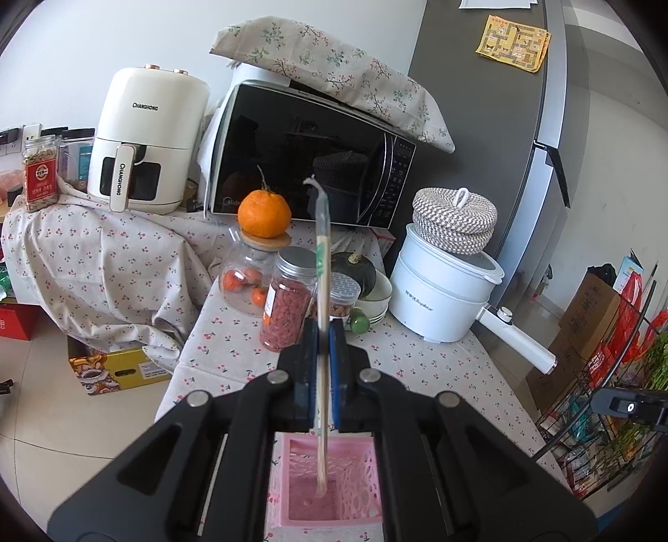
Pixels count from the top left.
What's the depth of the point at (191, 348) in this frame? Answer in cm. 30.3 cm.
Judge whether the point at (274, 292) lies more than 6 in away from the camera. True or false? True.
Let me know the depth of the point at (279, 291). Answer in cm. 31.2 cm.
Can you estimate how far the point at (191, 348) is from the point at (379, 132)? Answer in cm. 54.4 cm.
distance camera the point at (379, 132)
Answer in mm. 506 mm.
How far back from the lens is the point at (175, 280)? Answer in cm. 43.7 cm.
